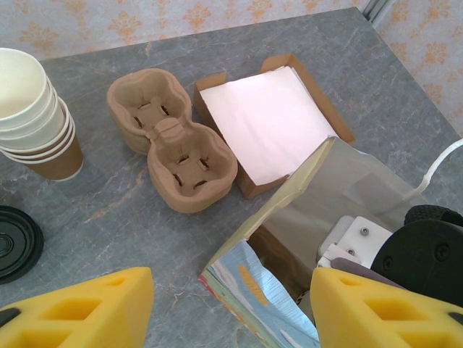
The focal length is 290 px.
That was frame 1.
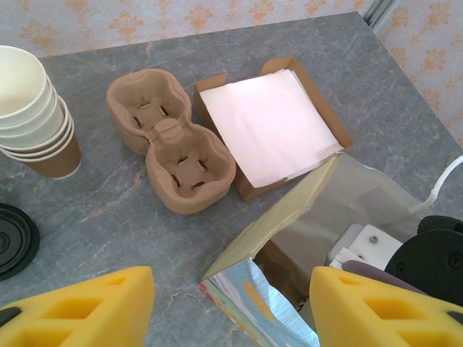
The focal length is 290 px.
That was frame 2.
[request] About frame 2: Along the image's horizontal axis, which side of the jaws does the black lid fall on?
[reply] Left.
